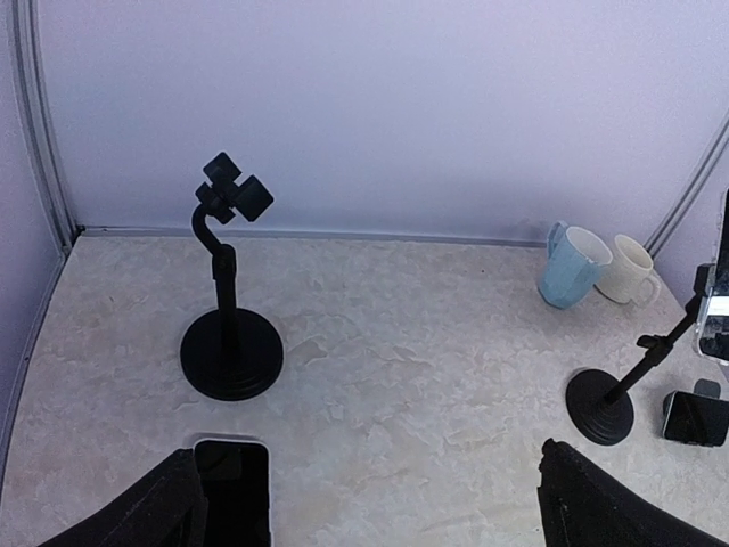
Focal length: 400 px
Q: Compute the depth of point column 650, row 459 in camera coordinates. [cm] Just the number.
A: 40.5
Q: Is point column 47, row 138 nearer to the point the photo was taken from than point column 345, row 503?
A: No.
Q: Does point column 433, row 313 fall at a range of less than 40 cm from the camera?
A: No.
